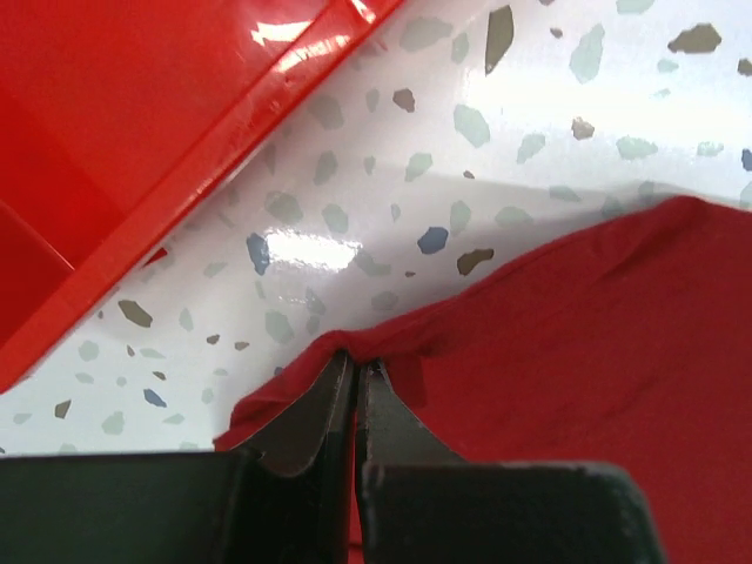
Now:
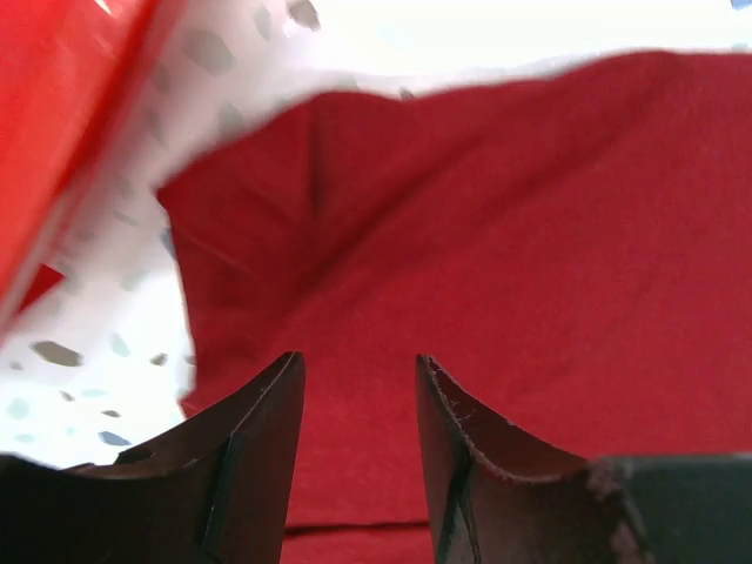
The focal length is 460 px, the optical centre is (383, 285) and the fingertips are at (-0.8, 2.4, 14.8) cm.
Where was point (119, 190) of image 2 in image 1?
[228, 199]
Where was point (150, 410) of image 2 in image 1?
[191, 381]
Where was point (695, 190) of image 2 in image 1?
[701, 311]
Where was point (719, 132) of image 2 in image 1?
[729, 269]
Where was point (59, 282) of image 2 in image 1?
[160, 257]
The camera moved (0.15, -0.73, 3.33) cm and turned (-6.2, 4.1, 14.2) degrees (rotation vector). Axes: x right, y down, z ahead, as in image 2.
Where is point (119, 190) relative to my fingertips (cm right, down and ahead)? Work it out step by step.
Match in image 1: (228, 199)
Lens distortion: small
With the camera's turn undone = (228, 199) rotated by (6.2, -4.1, -14.2) degrees = (163, 191)
Disparity in x = 163 - 119 = 44 px
Pixels from centre = 163 - 383 = -220 px
Depth = (focal length * move right - pixels from centre * move ahead) / disparity = (460 * 0.15 - (-220) * 3.33) / 44 = (69 - (-732.6)) / 44 = 801.6 / 44 = 18.2 cm
Right of the camera ≈ -10.6 cm
Down from the camera ≈ -3.8 cm
Offset = (right, down, depth) - fingertips = (-10.6, -3.8, 18.2) - (-0.8, 2.4, 14.8) = (-9.8, -6.2, 3.4) cm
Is that point where the fingertips would close? no
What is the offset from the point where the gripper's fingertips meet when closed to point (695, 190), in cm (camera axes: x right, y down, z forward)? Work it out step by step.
Match in image 1: (701, 311)
Lens distortion: small
With the camera's turn undone = (701, 311) rotated by (6.2, -4.1, -14.2) degrees = (648, 190)
Disparity in x = 648 - 695 = -47 px
Pixels from centre = 648 - 383 = 265 px
Depth = (focal length * move right - pixels from centre * move ahead) / disparity = (460 * 0.15 - 265 * 3.33) / (-47) = (69 - 882.45) / (-47) = -813.45 / (-47) = 17.3 cm
Right of the camera ≈ 11.9 cm
Down from the camera ≈ -3.6 cm
Offset = (right, down, depth) - fingertips = (11.9, -3.6, 17.3) - (-0.8, 2.4, 14.8) = (12.7, -6.0, 2.5) cm
Is that point where the fingertips would close? no
